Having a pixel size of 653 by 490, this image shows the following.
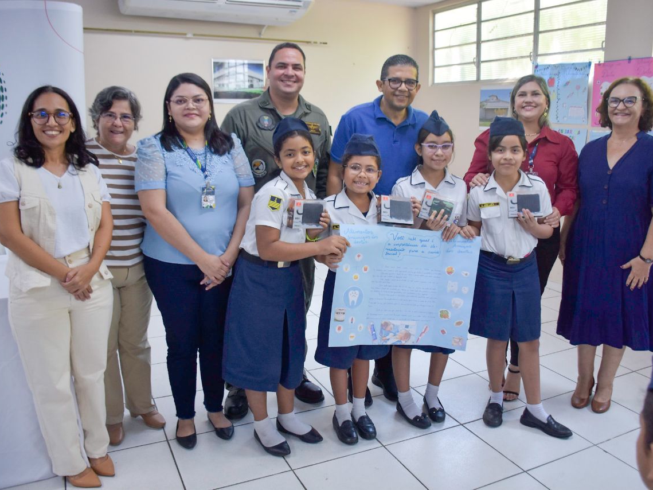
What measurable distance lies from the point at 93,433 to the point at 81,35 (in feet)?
8.74

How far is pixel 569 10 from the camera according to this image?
15.9 ft

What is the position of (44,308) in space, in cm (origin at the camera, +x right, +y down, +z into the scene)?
(-102, 23, 197)

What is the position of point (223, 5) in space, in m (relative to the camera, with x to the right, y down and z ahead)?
(-0.97, -2.28, 5.12)

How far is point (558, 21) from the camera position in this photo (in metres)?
4.97

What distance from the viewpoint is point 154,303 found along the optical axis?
478cm

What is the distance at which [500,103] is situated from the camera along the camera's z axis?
5494 millimetres

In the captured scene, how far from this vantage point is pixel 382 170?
254 cm

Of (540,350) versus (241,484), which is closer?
(241,484)

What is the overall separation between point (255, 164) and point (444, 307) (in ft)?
3.69

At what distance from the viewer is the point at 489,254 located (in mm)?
2448

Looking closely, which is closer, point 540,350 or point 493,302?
point 493,302

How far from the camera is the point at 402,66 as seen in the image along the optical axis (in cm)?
245

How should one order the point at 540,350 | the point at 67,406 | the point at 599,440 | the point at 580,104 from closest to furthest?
the point at 67,406, the point at 599,440, the point at 540,350, the point at 580,104

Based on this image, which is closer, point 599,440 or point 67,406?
point 67,406

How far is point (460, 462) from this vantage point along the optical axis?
2314 mm

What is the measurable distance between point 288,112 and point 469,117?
374cm

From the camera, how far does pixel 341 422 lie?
8.21ft

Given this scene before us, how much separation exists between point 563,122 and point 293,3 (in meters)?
2.77

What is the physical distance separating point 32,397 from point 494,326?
78.0 inches

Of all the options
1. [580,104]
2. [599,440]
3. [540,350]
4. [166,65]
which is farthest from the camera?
[166,65]

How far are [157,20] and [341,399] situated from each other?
14.8 feet

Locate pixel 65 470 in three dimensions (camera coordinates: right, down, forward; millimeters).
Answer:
(-1035, 894, 2154)
